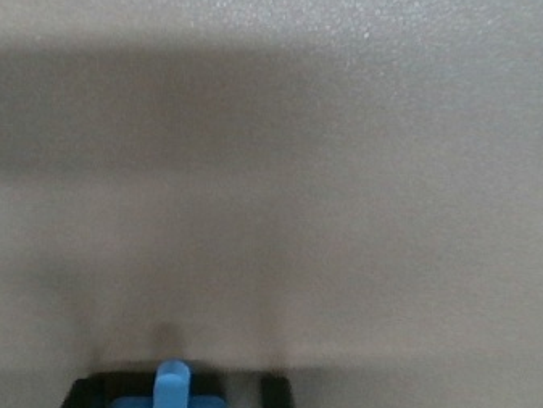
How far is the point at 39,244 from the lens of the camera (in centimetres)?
14.3

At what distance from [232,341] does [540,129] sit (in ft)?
0.283

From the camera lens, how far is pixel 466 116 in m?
0.142

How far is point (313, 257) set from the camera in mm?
148

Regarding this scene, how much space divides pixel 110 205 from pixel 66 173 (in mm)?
12

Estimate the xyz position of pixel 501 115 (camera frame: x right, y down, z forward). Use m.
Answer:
(0.051, -0.020, 0.143)

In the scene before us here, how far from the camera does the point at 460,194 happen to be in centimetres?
14.7

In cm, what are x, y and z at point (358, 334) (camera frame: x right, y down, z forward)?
(2.1, 3.2, 15.4)

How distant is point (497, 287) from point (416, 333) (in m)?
0.022

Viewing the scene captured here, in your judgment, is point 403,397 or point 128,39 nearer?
point 128,39

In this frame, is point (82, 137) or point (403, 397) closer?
point (82, 137)

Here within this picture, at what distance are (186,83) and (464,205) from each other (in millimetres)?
70

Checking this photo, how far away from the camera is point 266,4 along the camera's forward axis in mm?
133

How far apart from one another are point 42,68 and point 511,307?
0.403 feet

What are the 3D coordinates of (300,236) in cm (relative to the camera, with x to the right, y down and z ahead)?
(0.6, 0.7, 14.7)

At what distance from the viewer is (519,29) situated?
13.8cm

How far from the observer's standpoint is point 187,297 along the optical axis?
14.9cm

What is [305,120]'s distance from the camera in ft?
0.459

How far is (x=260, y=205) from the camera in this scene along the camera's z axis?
5.68 inches

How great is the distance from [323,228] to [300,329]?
2.6 centimetres
